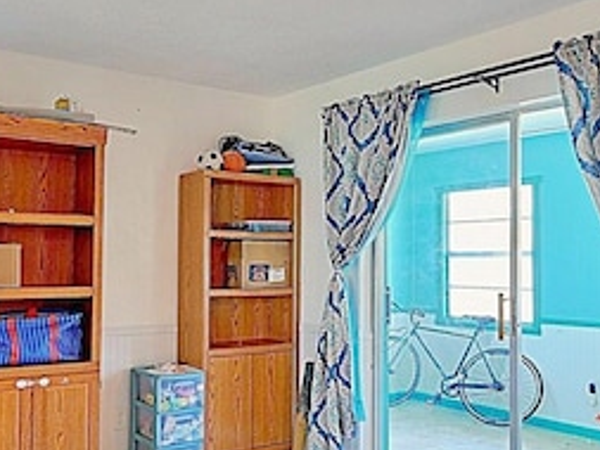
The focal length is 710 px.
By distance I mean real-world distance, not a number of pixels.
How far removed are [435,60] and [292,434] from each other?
247 centimetres

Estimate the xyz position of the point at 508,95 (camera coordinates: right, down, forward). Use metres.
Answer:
(1.03, -0.66, 3.85)

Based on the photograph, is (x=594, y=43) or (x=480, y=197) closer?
(x=594, y=43)

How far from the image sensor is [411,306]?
14.9 feet

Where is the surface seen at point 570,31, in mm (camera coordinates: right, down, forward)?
(1231, -899, 3572)

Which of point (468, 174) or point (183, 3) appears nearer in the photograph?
point (183, 3)

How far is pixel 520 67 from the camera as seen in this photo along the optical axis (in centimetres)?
371

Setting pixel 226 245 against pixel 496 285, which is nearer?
pixel 496 285

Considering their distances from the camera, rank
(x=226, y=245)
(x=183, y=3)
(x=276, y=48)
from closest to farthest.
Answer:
(x=183, y=3) < (x=276, y=48) < (x=226, y=245)

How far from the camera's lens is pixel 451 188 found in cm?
436

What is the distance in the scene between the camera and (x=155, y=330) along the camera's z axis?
4562mm

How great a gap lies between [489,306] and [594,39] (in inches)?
60.7

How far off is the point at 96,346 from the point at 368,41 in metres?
2.25

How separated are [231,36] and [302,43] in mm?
416

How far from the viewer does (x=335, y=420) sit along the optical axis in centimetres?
442

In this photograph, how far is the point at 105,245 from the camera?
4.33m

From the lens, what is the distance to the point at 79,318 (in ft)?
12.8

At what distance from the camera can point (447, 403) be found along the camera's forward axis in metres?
4.73

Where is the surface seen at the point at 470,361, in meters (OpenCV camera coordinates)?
(1.00, 0.83, 4.51)

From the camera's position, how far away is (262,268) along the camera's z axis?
15.9ft

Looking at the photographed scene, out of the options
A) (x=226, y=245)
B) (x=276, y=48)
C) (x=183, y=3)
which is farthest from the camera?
(x=226, y=245)

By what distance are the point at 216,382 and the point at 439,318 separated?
143 centimetres

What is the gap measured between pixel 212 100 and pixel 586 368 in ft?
10.1
